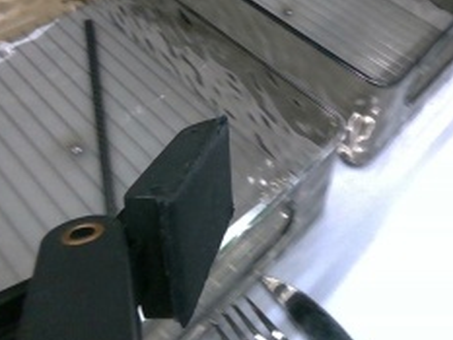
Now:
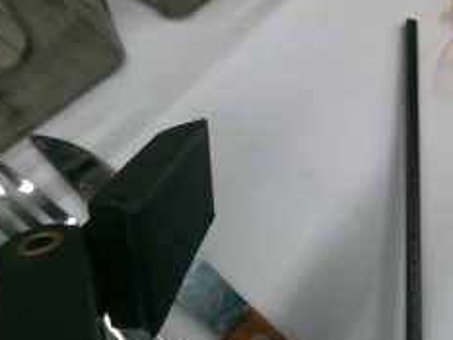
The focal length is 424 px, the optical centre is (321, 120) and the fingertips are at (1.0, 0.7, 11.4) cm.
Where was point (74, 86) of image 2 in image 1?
[294, 237]
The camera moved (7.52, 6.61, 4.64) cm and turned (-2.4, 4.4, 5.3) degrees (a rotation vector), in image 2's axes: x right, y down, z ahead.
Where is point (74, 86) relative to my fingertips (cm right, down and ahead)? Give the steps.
In image 1: (294, 237)
Lens distortion: small
Corrected for the turn = (294, 237) rotated by (2.4, -4.4, -5.3) degrees = (272, 222)
Parallax in x = 272 - 74 = 198 px
Pixels from centre = 272 - 321 = -49 px
Depth = (focal length * move right - pixels from centre * move ahead) / parallax = (424 * 7.52 - (-49) * 4.64) / 198 = (3188.48 - (-227.36)) / 198 = 3415.84 / 198 = 17.3 cm
Right of the camera = (x - centre x) * depth / focal length = (74 - 321) * 17.3 / 424 = -10.1 cm
Down from the camera = (y - centre y) * depth / focal length = (86 - 120) * 17.3 / 424 = -1.4 cm
Offset = (right, down, depth) - fingertips = (-10.1, -1.4, 17.3) - (1.0, 0.7, 11.4) = (-11.1, -2.1, 5.9) cm
Between the fingers? no
